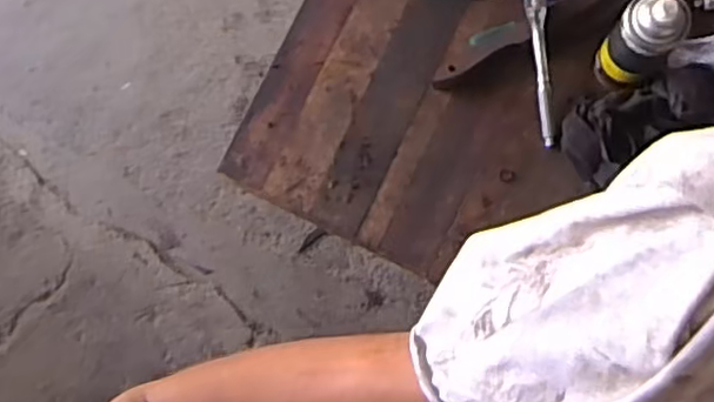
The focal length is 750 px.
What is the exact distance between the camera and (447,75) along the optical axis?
35.47 inches

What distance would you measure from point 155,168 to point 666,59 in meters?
1.151

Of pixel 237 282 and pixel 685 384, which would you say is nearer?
pixel 685 384

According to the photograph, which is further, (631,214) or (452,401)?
(452,401)

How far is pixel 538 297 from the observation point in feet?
1.005

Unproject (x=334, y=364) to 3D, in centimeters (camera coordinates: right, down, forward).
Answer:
(-1.2, 8.7, 40.2)

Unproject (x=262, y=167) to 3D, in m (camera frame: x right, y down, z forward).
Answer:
(-0.118, -0.042, 0.936)

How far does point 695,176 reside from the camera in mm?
260

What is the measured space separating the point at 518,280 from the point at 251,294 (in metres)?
1.333

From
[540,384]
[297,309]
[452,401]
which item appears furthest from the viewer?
[297,309]

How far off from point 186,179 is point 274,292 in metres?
0.332

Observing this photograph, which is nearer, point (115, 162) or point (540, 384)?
point (540, 384)

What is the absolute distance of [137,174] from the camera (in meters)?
1.689

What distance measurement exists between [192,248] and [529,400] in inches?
55.47

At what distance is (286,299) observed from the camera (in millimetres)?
1591

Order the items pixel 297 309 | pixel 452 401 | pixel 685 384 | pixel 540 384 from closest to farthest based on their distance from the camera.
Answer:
pixel 685 384
pixel 540 384
pixel 452 401
pixel 297 309

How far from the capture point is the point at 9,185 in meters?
1.706

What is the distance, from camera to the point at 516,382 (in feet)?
1.018

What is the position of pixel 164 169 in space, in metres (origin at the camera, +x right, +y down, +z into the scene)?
(-0.436, -0.071, 1.691)

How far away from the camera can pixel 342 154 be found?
927mm

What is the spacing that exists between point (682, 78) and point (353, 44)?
15.36 inches

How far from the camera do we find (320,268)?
1.589 m

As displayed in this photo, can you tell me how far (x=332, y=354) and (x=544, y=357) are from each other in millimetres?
143
